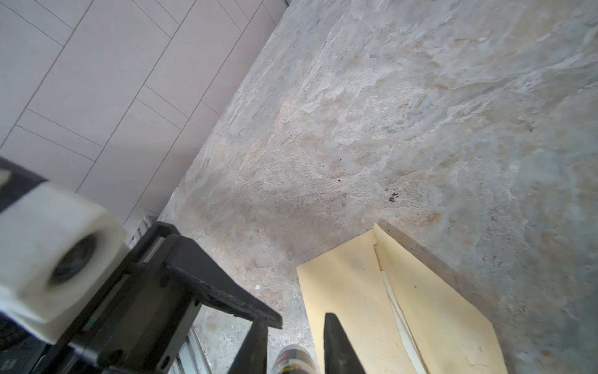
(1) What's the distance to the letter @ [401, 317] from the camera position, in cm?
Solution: 20.6
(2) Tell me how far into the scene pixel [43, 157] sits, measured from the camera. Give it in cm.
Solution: 46.4
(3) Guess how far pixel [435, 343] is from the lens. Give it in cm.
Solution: 18.7
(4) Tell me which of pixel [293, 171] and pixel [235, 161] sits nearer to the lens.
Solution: pixel [293, 171]
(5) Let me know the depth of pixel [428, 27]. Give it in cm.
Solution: 34.1
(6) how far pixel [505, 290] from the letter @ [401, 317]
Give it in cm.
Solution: 8.4
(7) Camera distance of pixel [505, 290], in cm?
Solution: 18.1
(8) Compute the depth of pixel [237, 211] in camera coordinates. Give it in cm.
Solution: 41.0
